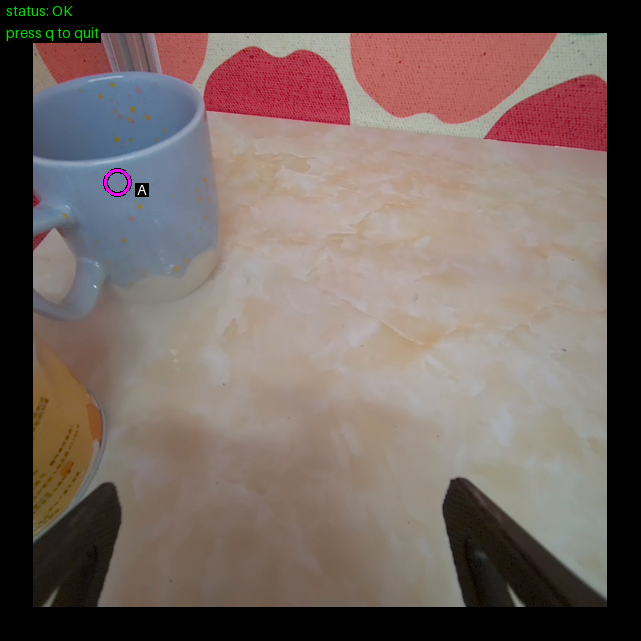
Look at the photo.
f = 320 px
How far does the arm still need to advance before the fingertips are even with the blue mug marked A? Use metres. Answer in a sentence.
Depth-wise, along the approach, the blue mug marked A lies in front of the fingers by 0.079 meters.

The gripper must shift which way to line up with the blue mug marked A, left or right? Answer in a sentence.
The blue mug marked A lies to the gripper's left.

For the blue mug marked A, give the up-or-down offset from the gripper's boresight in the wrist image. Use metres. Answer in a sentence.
In the end effector frame, the vertical misalignment between the approach axis and the blue mug marked A is 0.074 meters up.

